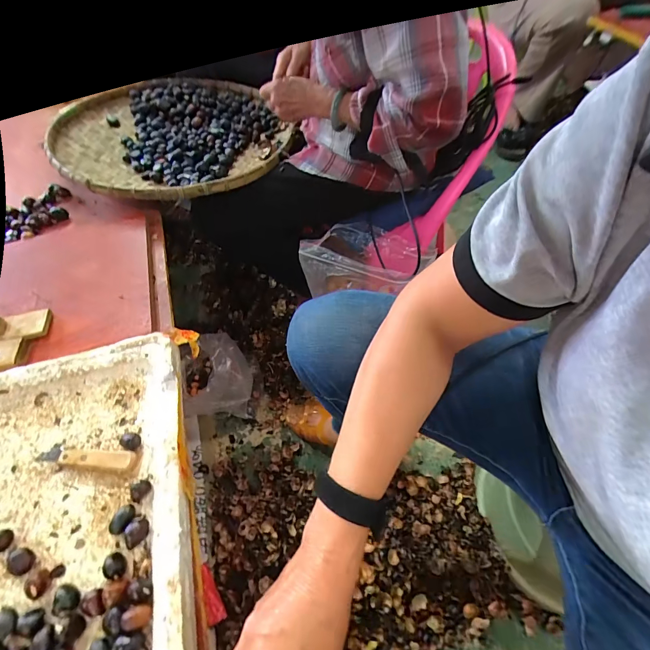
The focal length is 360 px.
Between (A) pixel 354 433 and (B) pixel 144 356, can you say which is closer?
(A) pixel 354 433

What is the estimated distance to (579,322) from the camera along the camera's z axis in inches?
10.35

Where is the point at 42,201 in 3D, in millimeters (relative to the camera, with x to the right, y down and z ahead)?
(-581, -253, 738)

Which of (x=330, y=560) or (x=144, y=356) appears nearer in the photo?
(x=330, y=560)

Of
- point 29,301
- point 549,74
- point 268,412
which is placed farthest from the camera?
point 549,74

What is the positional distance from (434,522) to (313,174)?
69.9 cm

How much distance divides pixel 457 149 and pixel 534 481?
2.189 ft

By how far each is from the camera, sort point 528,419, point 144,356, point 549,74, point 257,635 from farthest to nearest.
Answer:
point 549,74 → point 144,356 → point 528,419 → point 257,635

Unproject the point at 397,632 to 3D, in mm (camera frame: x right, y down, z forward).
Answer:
(118, 501, 586)

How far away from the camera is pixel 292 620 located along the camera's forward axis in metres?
0.264

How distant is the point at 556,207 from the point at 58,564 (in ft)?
1.780

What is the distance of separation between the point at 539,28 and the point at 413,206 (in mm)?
865

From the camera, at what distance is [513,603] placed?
61.8 cm

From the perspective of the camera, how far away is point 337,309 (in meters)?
0.391

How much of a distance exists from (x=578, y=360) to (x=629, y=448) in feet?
0.194

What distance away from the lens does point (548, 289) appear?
25.3cm

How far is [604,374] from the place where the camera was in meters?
0.226

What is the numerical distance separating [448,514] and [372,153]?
0.672 m

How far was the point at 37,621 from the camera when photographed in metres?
0.333

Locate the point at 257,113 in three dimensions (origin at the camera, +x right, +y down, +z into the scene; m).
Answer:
(-0.171, -0.537, 0.913)

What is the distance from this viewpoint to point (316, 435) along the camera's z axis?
788mm

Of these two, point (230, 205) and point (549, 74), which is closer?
point (230, 205)

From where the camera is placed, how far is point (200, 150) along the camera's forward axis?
0.825 meters
